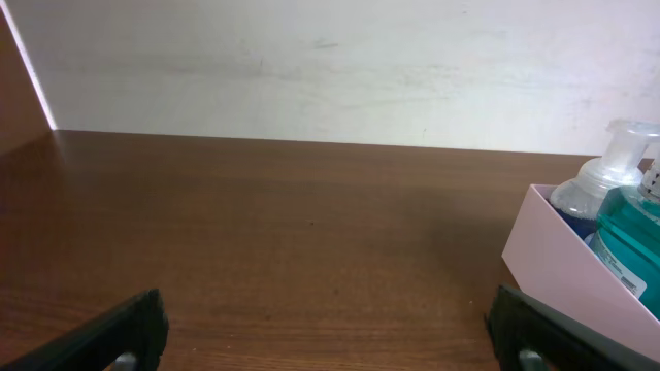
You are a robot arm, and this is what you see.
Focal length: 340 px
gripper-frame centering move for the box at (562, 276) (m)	right 0.188 / down 0.112
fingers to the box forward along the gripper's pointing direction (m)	0.139
